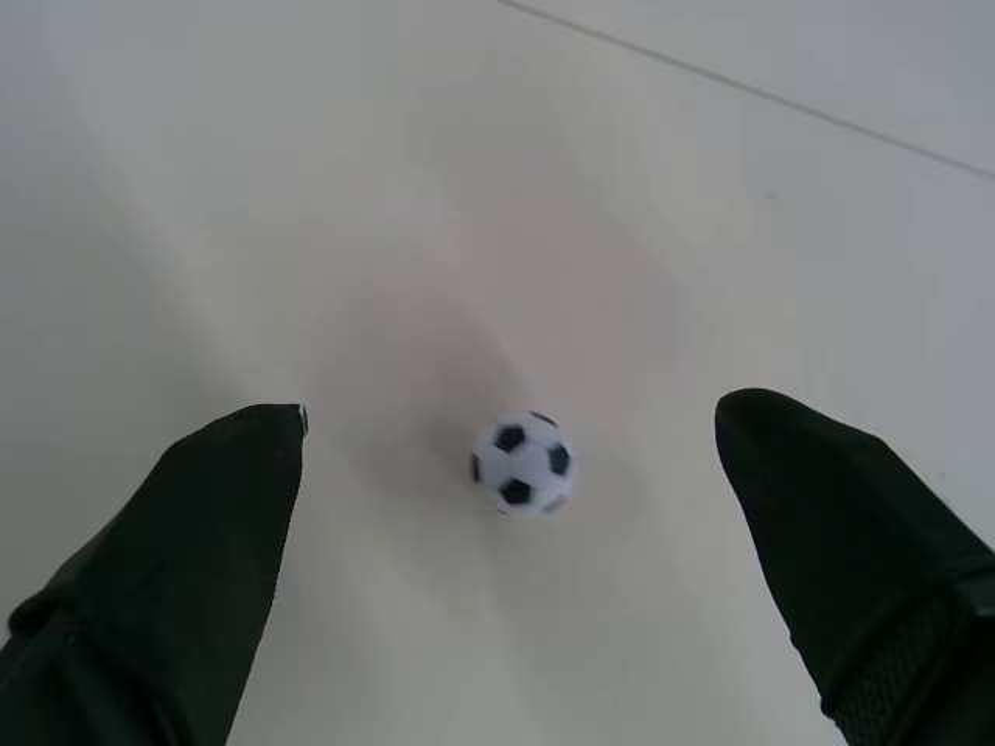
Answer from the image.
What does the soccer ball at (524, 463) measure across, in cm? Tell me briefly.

Edge to edge, the soccer ball at (524, 463) spans 2.0 centimetres.

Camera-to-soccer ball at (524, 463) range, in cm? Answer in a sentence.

The soccer ball at (524, 463) has a depth from the camera of 12.1 centimetres.

